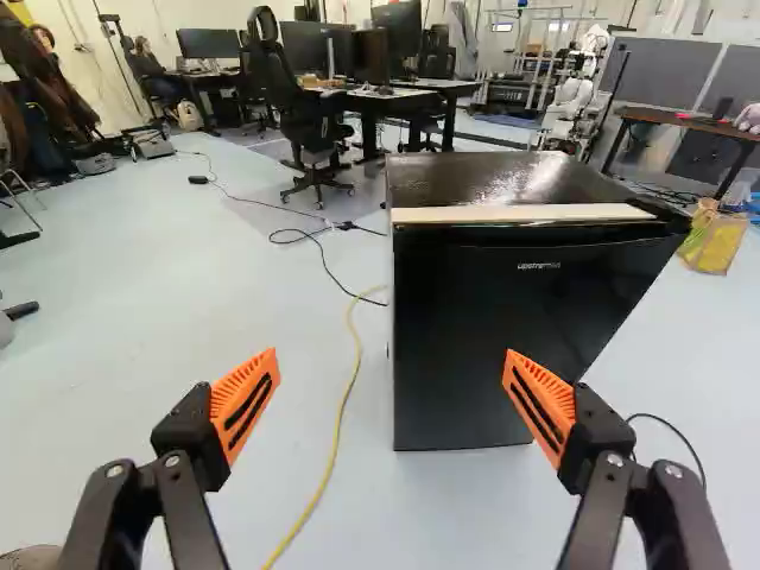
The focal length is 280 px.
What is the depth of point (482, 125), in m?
5.036
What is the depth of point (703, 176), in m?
2.343
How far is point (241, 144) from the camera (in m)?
3.992
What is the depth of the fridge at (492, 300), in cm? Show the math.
True size ≈ 45.1 cm
Edges: (391, 303), (643, 296)
Size in pixels = √((643 - 391)² + (303 - 296)²) = 252 px
Distance from the camera = focal length · true size / size in pixels = 280 · 45.1 / 252 = 50.1 cm
